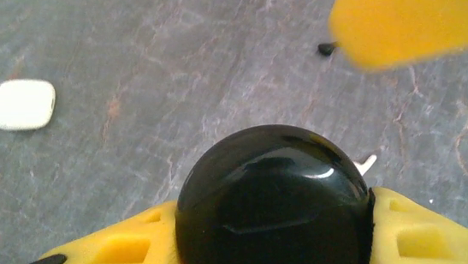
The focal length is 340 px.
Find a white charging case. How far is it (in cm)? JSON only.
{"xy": [25, 104], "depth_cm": 28.3}
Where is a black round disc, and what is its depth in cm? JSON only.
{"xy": [273, 212], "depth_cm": 7.4}
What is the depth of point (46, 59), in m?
0.322
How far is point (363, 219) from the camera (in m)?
0.077
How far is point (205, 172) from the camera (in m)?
0.077
